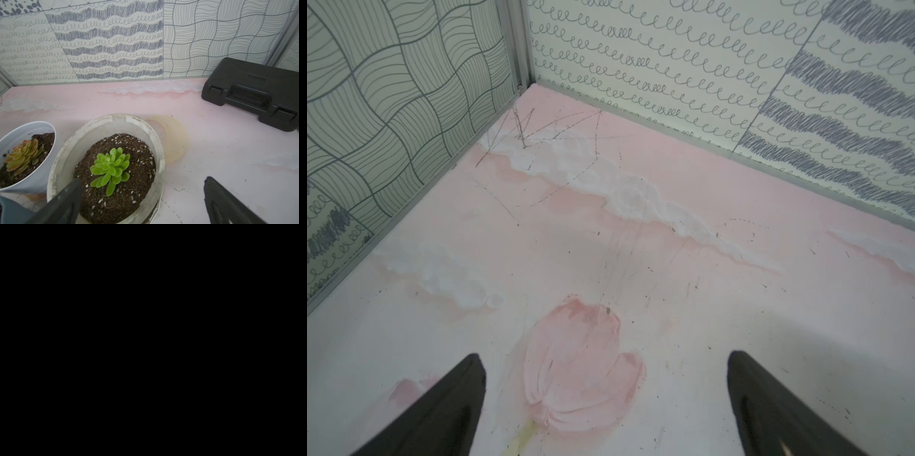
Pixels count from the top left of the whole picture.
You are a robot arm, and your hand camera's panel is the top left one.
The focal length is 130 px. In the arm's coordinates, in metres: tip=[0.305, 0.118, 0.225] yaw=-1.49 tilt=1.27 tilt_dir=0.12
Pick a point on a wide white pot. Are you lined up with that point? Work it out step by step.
Wide white pot: pixel (155, 150)
Where the gripper would land if lowered vertically: (149, 207)
Error right in the image ≈ 0.012 m
Error up in the image ≈ 0.069 m
Image right, in the arm's axes = (cos(yaw), sin(yaw)) = (cos(-1.49), sin(-1.49)) = (0.081, -0.997)
Image up, in the arm's axes = (-sin(yaw), cos(yaw)) = (0.997, 0.081)
Move = error right * image right + error up * image up = 0.012 * (0.081, -0.997) + 0.069 * (0.997, 0.081) = (0.070, -0.006) m
Goal = tip + move = (0.305, 0.118) + (0.070, -0.006) = (0.375, 0.112) m
Length of the move = sqrt(0.070^2 + (-0.006)^2) = 0.070 m
Lined up (within 0.02 m)? 0.070 >= 0.02, so no
